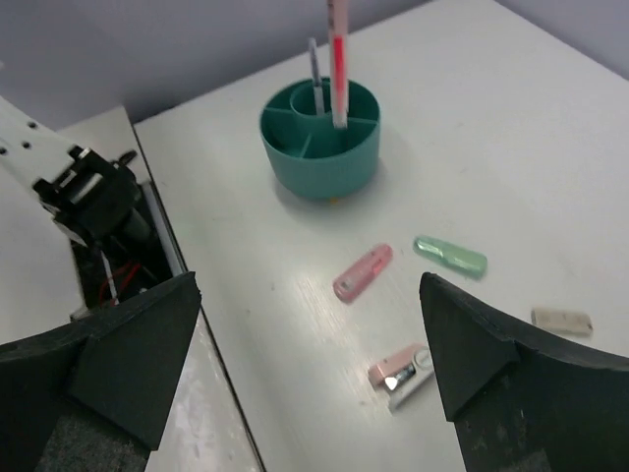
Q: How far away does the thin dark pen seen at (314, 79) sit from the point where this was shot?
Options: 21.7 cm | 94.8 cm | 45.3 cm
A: 45.3 cm
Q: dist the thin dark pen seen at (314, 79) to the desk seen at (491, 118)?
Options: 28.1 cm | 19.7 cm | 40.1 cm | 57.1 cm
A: 28.1 cm
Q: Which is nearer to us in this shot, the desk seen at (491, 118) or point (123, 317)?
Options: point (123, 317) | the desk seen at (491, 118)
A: point (123, 317)
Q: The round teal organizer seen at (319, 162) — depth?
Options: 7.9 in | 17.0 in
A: 17.0 in
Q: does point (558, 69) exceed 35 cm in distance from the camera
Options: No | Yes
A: Yes
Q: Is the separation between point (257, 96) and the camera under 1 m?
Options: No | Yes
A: Yes
